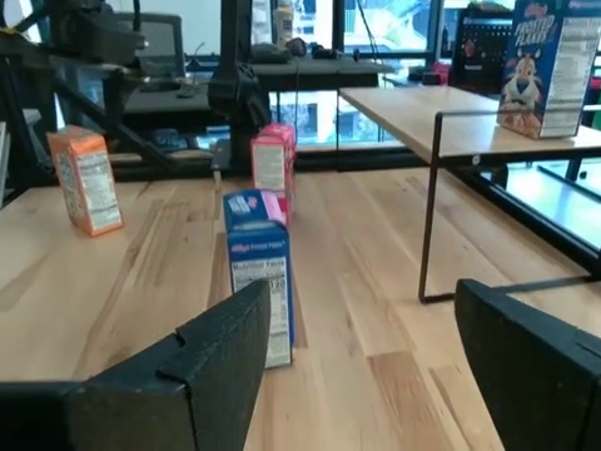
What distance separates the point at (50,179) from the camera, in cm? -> 71.3 cm
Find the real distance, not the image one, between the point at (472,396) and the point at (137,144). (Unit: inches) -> 24.7 in
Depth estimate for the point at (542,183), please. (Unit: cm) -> 308.0 cm
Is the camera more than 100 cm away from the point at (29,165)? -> no
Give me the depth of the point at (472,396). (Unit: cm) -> 28.7 cm
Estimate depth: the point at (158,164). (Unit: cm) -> 72.1 cm
